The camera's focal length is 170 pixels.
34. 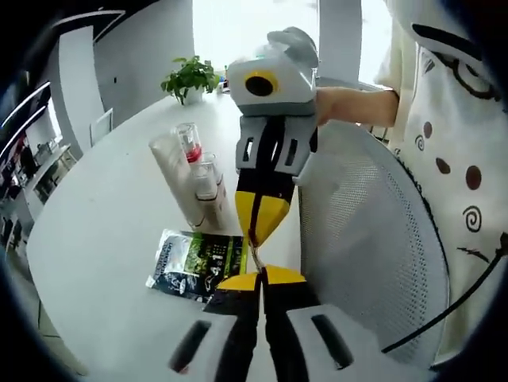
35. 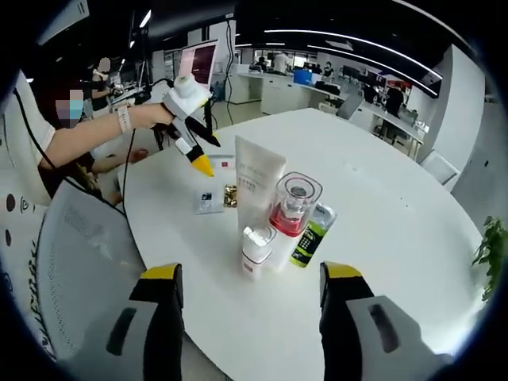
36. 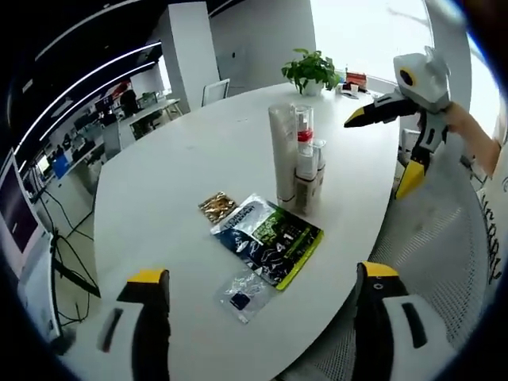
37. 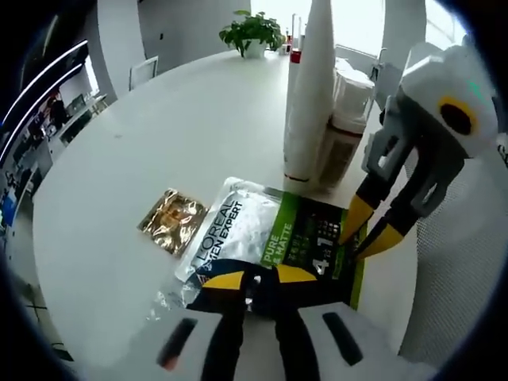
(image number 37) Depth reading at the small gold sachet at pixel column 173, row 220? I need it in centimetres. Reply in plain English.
The small gold sachet at pixel column 173, row 220 sits 15.6 cm from the camera.

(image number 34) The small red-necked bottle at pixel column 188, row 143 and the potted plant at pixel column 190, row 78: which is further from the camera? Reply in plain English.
From the camera's viewpoint, the farther of the small red-necked bottle at pixel column 188, row 143 and the potted plant at pixel column 190, row 78 is the potted plant.

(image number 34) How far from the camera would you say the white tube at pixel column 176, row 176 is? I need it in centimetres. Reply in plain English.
Seen from the camera, the white tube at pixel column 176, row 176 lies at a depth of 17.9 cm.

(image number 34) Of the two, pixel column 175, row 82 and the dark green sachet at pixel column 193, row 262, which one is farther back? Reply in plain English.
Of pixel column 175, row 82 and the dark green sachet at pixel column 193, row 262, the one sitting further away is pixel column 175, row 82.

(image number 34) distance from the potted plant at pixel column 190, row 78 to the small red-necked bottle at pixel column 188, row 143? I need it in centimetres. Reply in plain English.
The small red-necked bottle at pixel column 188, row 143 lies at a distance from the potted plant at pixel column 190, row 78 of about 86.1 cm.

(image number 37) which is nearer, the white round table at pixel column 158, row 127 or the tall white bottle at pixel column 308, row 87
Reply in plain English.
The nearer to the camera, of the white round table at pixel column 158, row 127 and the tall white bottle at pixel column 308, row 87, is the tall white bottle.

